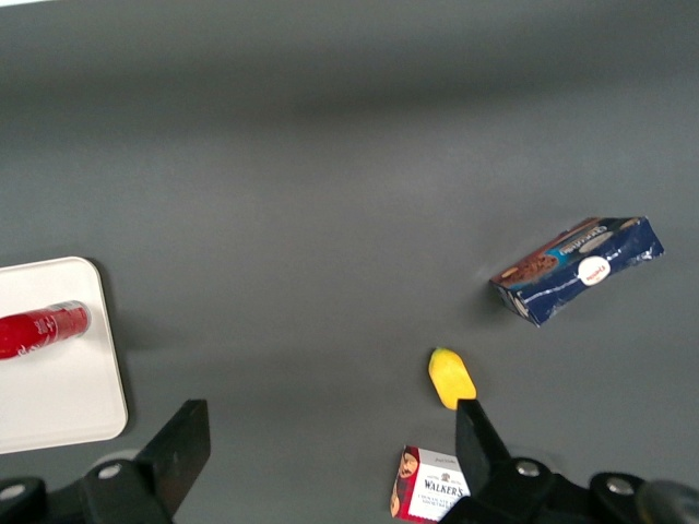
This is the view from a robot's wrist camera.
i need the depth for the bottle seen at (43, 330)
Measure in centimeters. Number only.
48.4
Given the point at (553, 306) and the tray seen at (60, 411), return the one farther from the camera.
tray seen at (60, 411)
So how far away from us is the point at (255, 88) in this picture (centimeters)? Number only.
56.1
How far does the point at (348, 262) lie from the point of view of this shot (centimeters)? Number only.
57.2
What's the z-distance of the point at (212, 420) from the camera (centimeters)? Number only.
59.5
